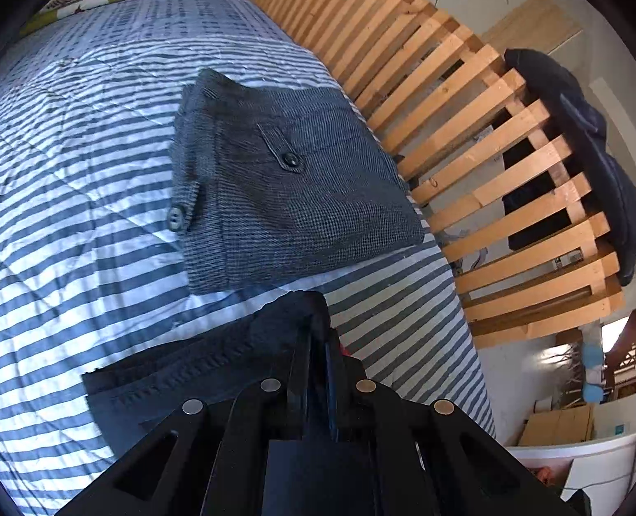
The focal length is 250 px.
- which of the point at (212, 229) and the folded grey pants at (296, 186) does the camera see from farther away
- the folded grey pants at (296, 186)
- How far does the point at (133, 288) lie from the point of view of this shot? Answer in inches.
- 6.7 inches
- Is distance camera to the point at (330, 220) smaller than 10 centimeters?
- no
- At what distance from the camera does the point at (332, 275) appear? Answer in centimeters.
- 25.7 centimeters
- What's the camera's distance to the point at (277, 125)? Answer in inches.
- 11.0 inches
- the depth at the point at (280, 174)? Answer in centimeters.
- 25.1 centimeters
